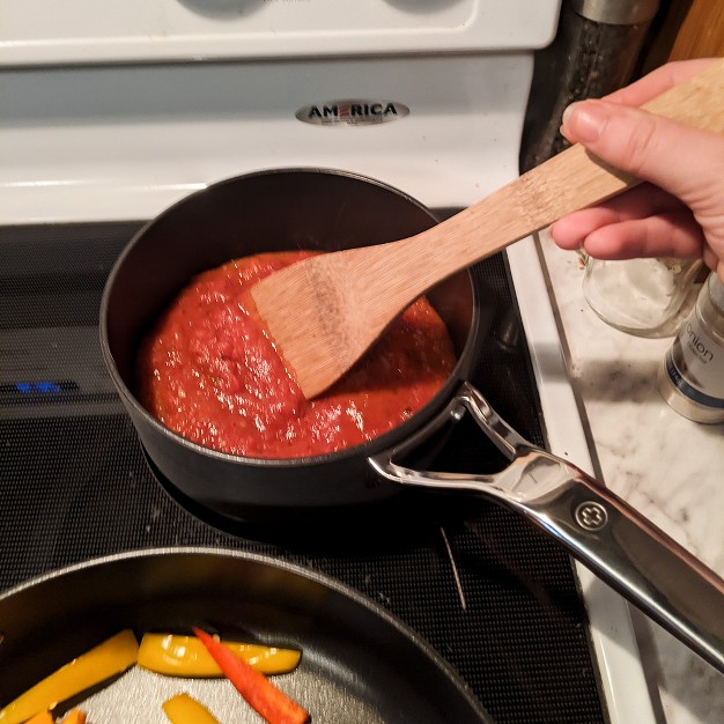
Query: Tell me which is bigger: the red sauce in pan seen at (257,385) or the yellow pepper slice seen at (201,659). Answer in a sentence.
Result: bigger is the red sauce in pan
Query: Along the viewing direction, how far away is the black saucepan seen at (243,235)? Tell me briefly.
Result: 55.6 cm or so.
Query: What's the range from the camera to the red sauce in pan seen at (257,385)? Answer in a sentence.
Result: I'd estimate 51.0 cm.
Query: Given the glass jar seen at (642,293) and the yellow pepper slice seen at (201,659), return the one closer to the camera. Answer in a sentence.
Result: The yellow pepper slice is closest.
